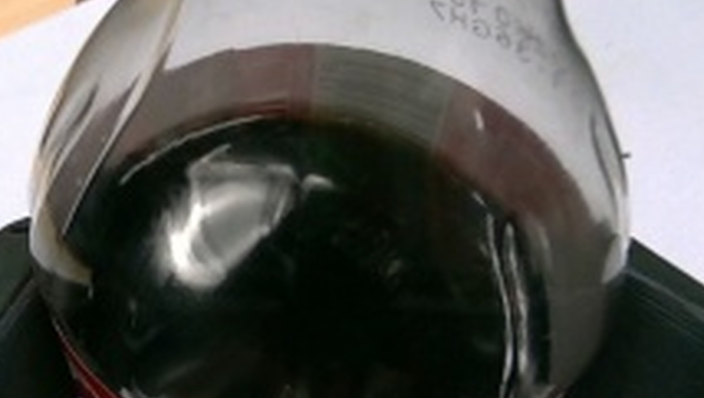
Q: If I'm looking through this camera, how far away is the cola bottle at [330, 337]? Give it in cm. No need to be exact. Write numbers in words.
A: Six centimetres
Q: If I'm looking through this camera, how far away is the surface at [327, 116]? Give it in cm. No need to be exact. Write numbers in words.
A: Six centimetres
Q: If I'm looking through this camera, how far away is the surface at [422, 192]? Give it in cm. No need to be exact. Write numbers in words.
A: Seven centimetres
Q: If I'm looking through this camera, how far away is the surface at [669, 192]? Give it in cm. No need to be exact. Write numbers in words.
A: Thirty-one centimetres
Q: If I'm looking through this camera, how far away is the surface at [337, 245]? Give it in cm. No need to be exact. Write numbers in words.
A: Six centimetres
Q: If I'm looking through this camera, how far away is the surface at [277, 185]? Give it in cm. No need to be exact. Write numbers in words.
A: Six centimetres
